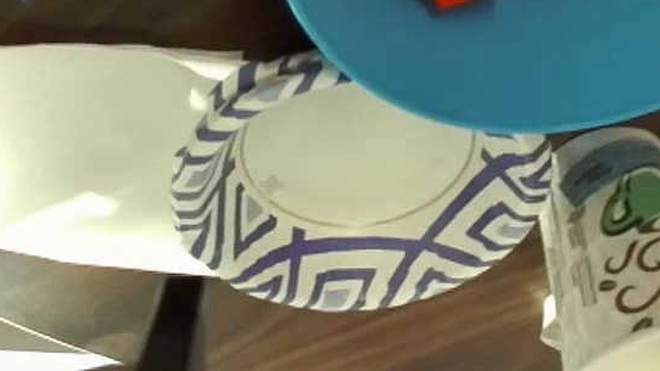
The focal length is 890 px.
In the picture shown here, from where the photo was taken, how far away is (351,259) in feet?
1.343

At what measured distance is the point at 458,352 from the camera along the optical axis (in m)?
0.502

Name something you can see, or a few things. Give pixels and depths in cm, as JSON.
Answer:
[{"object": "patterned plate", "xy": [361, 254], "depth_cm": 41.1}, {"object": "blue bowl", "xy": [658, 49], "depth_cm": 30.4}]

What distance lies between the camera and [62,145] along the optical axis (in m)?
0.370

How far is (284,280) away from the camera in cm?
39.6

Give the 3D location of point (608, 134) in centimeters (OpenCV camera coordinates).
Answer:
(11.9, -2.2, 39.2)

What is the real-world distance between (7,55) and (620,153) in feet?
0.823

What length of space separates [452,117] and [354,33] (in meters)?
0.043

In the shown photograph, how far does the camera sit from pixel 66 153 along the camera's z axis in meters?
0.374

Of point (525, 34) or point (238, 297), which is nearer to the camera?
point (525, 34)

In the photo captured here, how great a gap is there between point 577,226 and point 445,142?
2.56 inches

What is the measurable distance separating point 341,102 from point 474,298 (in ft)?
0.501

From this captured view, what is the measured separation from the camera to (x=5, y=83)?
0.347 metres

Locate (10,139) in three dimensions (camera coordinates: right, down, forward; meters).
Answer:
(-0.133, -0.019, 0.364)

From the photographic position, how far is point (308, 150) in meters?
0.385

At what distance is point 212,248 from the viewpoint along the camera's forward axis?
37.1cm

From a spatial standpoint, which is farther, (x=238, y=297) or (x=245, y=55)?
(x=238, y=297)
